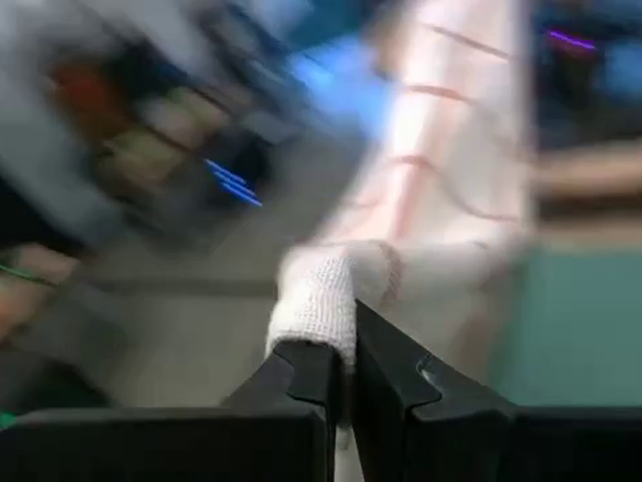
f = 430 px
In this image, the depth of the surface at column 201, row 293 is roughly 276.0 cm.
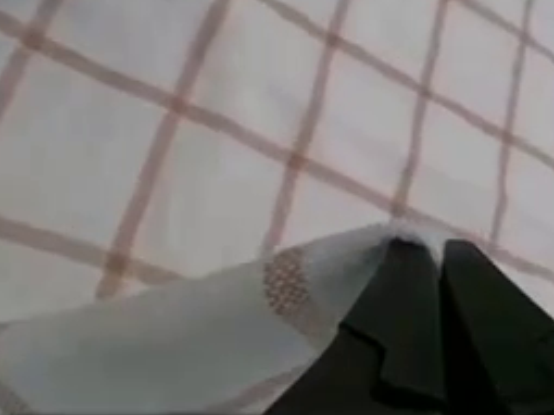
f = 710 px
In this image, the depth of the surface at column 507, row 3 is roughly 37.8 cm.
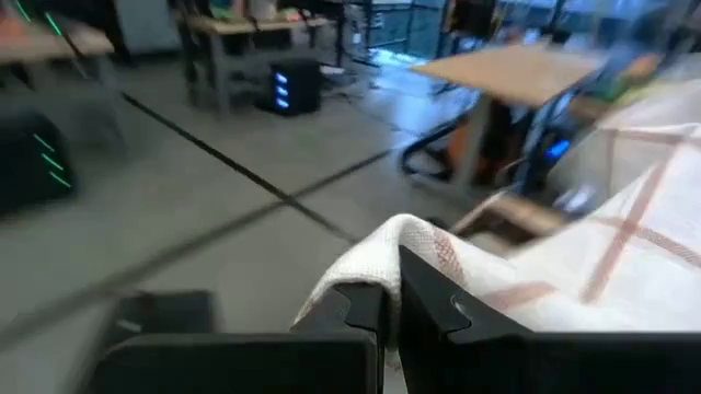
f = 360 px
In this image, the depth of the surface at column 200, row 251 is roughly 176.1 cm.
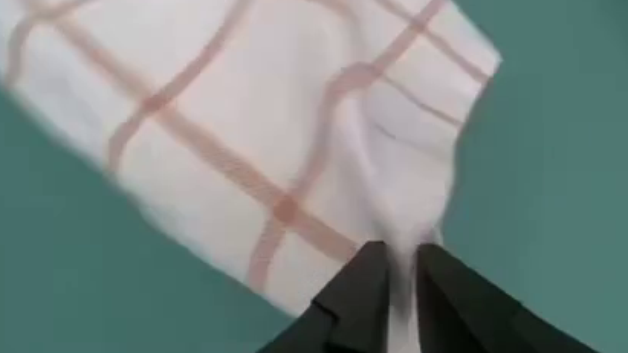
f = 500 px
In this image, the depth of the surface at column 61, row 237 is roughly 28.2 cm.
